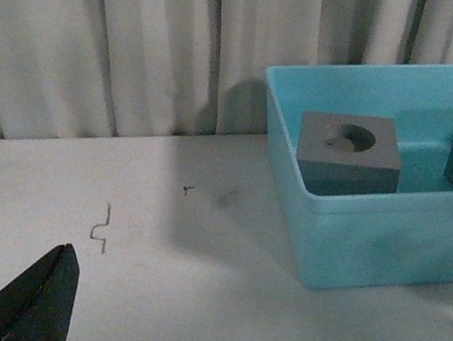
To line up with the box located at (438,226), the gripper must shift right.
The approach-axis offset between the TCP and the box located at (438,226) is 22.4 cm.
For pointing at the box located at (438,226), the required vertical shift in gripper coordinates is down.
